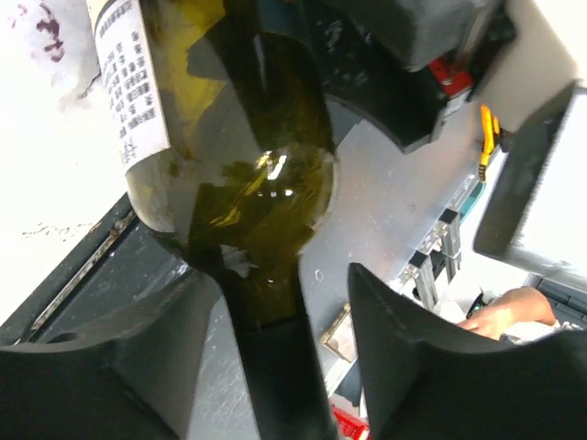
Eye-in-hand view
Prompt: How far does the spot at pixel (225,51) lie from the point of view of this shot? I need it in mm.
Response: Approx. 101 mm

Prompt: Depth of the spot at pixel (377,261) from the viewer? I need it in mm.
Response: Approx. 598 mm

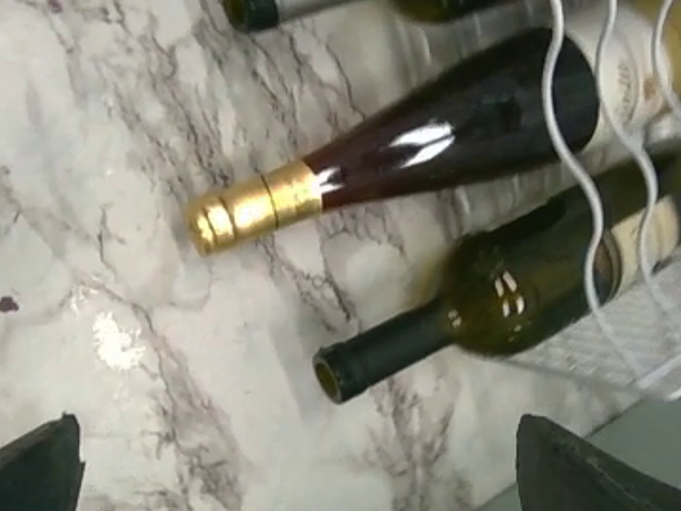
Prompt: How far does the spot at pixel (269,199) lie from the point of view of this shot? I need it in mm.
Response: Approx. 358 mm

Prompt: Depth of the spot at pixel (294,318) from the viewer? I need it in mm.
Response: Approx. 411 mm

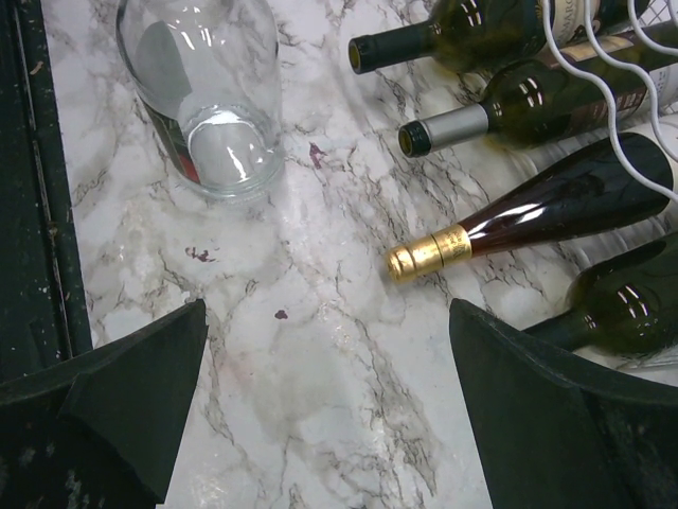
Prompt: How far does the spot at pixel (340,163) lie from the point of view of this shot? I need it in mm.
Response: Approx. 374 mm

Prompt: Depth of the spot at pixel (160,169) from the viewer? I need it in mm.
Response: Approx. 356 mm

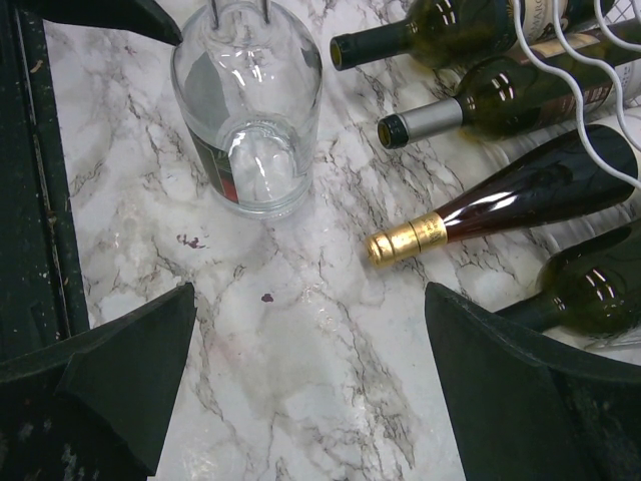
Prompt: How far does the spot at pixel (442,449) lie from the point of view of this shot? I need it in mm.
Response: Approx. 300 mm

Prompt: Depth of the spot at pixel (243,23) from the viewer? I need it in mm.
Response: Approx. 198 mm

